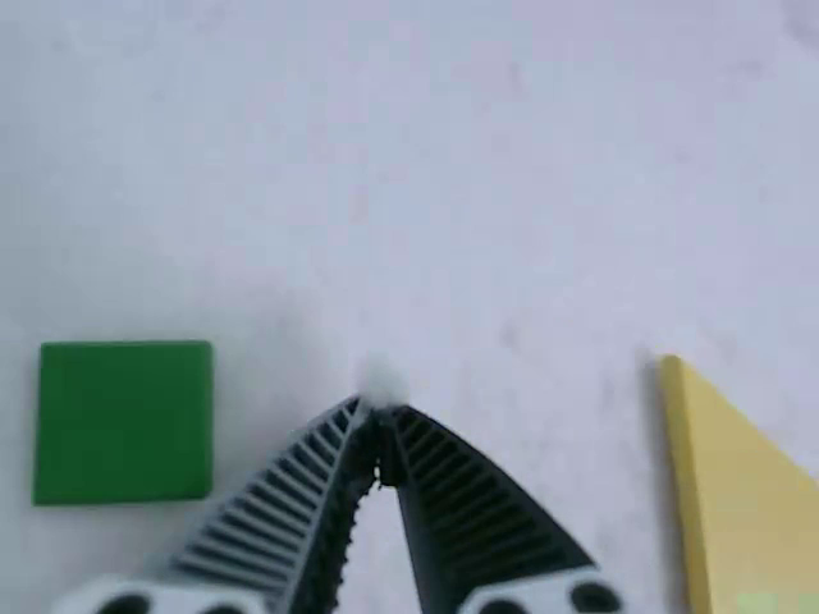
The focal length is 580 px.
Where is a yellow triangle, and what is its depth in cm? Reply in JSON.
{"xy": [736, 485], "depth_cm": 14.4}
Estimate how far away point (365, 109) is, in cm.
16.2
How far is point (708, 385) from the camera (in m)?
0.15
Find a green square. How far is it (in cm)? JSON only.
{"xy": [126, 420], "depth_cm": 12.8}
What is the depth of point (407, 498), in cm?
10.1
